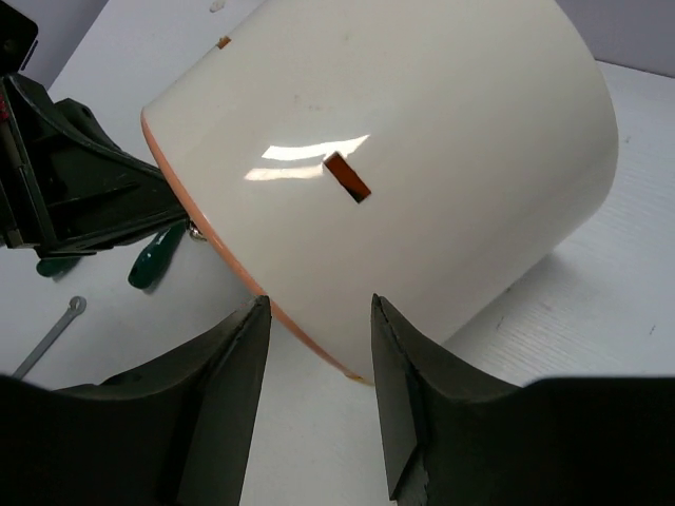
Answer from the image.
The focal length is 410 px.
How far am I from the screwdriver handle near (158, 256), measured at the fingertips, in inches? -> 15.7
